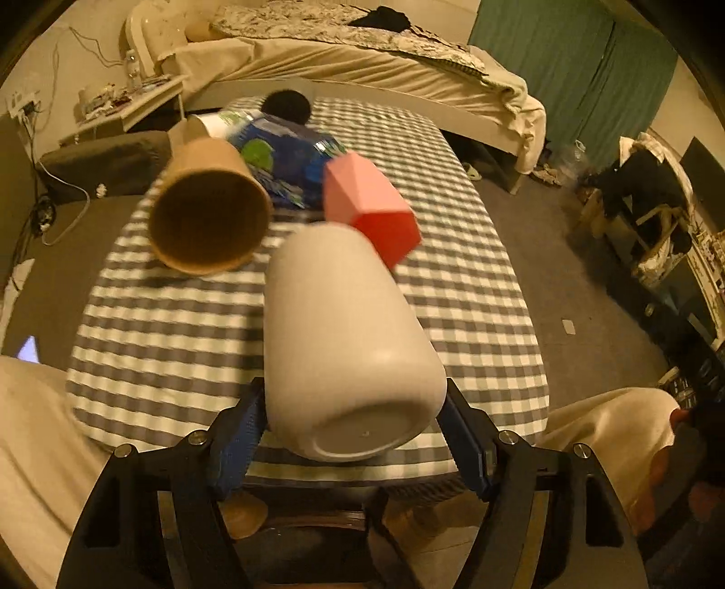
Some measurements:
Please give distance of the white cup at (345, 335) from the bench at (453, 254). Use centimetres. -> ~19.4cm
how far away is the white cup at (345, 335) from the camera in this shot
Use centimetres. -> ~8.7cm
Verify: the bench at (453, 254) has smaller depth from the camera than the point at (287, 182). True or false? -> false
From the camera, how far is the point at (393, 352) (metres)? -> ~0.083m
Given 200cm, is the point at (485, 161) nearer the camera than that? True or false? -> true
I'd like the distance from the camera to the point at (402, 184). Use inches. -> ~11.4in
